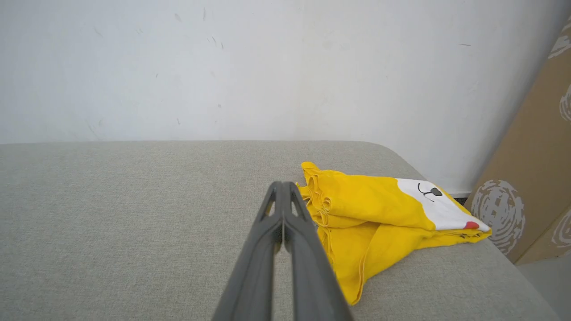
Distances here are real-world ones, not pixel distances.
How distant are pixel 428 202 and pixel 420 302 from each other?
0.144m

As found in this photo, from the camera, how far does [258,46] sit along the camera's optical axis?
0.552 metres

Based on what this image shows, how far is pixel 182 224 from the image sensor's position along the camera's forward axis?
0.270 metres

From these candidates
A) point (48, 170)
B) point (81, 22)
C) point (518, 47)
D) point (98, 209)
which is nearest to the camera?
point (98, 209)

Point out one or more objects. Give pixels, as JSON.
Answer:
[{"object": "brown cardboard panel", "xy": [535, 147]}]

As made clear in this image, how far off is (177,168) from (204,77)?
12.27 inches

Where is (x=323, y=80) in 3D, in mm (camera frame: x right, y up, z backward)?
(108, 218, -602)

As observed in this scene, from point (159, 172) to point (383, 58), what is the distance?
1.954ft

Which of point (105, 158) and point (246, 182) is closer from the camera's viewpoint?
point (246, 182)

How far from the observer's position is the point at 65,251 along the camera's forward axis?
0.760ft

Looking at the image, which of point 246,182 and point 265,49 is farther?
point 265,49

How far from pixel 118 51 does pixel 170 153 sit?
1.111ft

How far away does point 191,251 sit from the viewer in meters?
0.242

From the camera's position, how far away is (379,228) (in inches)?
10.08

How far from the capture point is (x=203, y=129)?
2.157 ft

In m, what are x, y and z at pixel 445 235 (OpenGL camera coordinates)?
(0.206, -0.098, -0.274)

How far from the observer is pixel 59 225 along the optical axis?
0.846 feet

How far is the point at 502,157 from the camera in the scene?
663 millimetres
